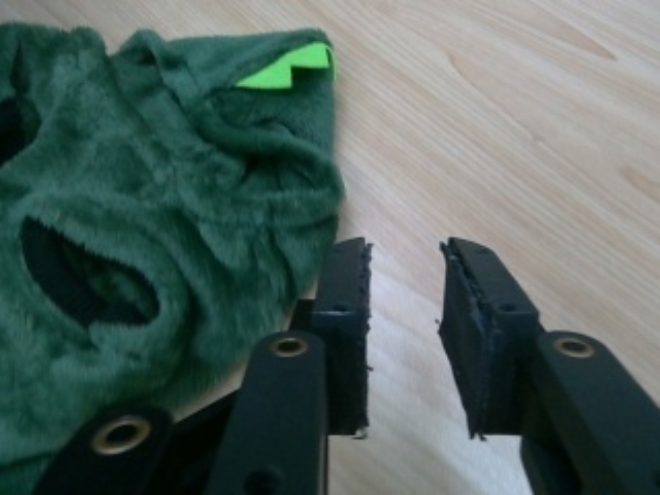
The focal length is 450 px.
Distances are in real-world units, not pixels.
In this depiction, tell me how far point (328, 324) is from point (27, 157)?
0.143m

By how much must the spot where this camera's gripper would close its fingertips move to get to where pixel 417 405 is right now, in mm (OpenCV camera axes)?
(9, 40, 25)

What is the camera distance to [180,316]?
0.433 feet

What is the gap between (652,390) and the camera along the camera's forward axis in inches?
5.14

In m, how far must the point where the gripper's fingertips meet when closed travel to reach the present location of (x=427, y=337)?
0.042

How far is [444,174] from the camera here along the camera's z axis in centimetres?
17.2

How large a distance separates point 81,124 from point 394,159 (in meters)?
0.120

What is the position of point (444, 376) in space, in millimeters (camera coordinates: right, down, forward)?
(37, 41, 139)

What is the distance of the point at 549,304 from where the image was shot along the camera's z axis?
146 millimetres

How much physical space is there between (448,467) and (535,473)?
7.0 cm

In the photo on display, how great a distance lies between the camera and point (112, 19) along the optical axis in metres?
0.232

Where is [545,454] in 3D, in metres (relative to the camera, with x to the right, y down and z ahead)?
(0.033, 0.032, 0.065)

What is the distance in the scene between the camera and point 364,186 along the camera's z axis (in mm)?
173

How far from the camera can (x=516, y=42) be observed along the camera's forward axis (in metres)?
0.200

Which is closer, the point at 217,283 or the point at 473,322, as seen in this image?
the point at 473,322

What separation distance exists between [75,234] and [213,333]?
4.9 cm

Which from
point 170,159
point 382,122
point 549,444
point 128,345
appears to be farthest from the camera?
point 382,122

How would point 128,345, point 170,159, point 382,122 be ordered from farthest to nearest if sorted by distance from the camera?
point 382,122, point 170,159, point 128,345

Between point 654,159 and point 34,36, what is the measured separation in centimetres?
25.1

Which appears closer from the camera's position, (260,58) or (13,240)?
(13,240)

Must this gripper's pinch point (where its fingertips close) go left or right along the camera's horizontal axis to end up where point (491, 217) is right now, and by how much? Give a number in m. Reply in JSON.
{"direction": "right", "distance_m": 0.042}

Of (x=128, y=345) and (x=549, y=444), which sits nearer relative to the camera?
(x=549, y=444)

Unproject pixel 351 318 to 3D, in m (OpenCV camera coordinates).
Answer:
(0.004, 0.012, 0.075)

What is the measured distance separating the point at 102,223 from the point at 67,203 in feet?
0.042

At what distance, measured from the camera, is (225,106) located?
6.89 inches

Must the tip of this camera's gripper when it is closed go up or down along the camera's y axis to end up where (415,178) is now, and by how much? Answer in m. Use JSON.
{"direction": "up", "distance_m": 0.035}

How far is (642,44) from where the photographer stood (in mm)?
194
